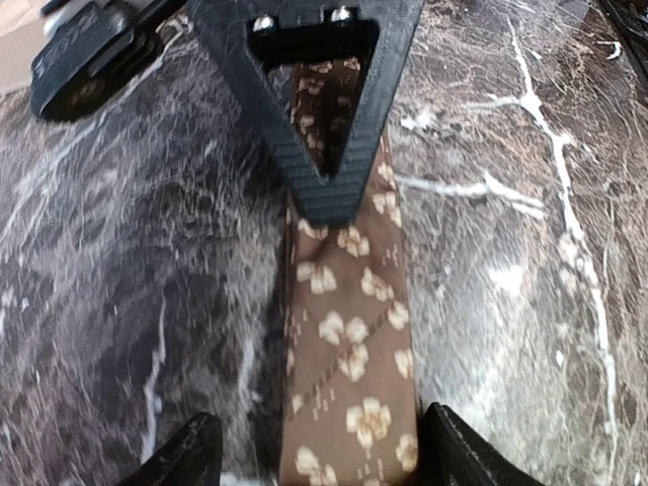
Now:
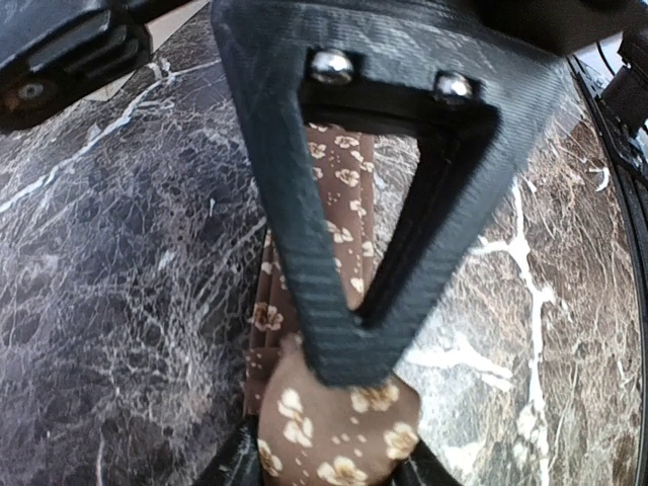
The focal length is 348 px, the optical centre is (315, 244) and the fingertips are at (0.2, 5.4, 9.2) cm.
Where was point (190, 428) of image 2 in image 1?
[243, 273]
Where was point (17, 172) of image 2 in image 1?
[71, 127]
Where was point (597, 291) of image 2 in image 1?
[621, 139]
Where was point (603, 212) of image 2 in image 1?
[618, 75]
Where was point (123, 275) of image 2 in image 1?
[175, 168]
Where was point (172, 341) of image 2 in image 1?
[222, 205]
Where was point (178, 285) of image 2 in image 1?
[223, 163]
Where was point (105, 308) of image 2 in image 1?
[162, 195]
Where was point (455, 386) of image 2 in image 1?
[486, 212]
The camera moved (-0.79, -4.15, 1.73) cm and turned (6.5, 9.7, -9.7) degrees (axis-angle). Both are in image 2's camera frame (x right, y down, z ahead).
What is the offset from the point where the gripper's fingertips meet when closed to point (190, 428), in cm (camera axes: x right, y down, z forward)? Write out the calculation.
Same point in image 1: (243, 273)
Lens distortion: too large to triangulate
Depth by eye ≈ 9.5 cm
Right of the camera ≈ -4.0 cm
Down from the camera ≈ 5.9 cm
Offset = (right, down, depth) − fingertips = (-4.0, 5.9, 9.5) − (0.2, 5.4, 9.2) = (-4.2, 0.5, 0.3) cm
If I closed now, would that point be between the fingertips? maybe
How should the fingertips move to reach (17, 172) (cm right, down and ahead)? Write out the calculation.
Same point in image 1: (71, 127)
Lens distortion: too large to triangulate
Depth by eye ≈ 12.8 cm
Right of the camera ≈ -15.0 cm
Down from the camera ≈ -3.6 cm
Offset = (right, down, depth) − fingertips = (-15.0, -3.6, 12.8) − (0.2, 5.4, 9.2) = (-15.2, -9.0, 3.6) cm
If I closed now, would that point be between the fingertips? no
